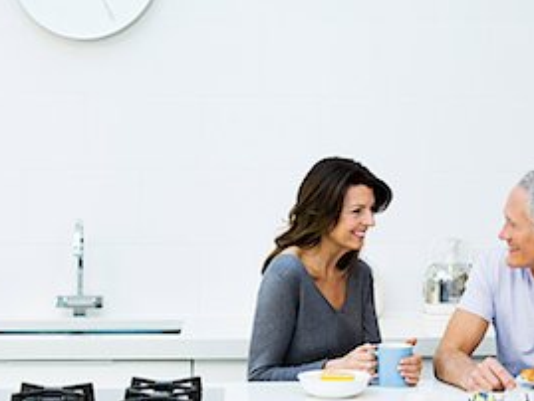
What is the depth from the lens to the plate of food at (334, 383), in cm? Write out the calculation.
Edges: (298, 382), (369, 384)
Physical span parallel to the image plane ~ 14.0 cm
Apparent span = sqrt((369 - 298)**2 + (384 - 382)**2) = 71 px
Focal length ~ 1330 px
Distance from the camera = focal length * physical span / apparent span = 1330 * 14.0 / 71 = 262.3 cm
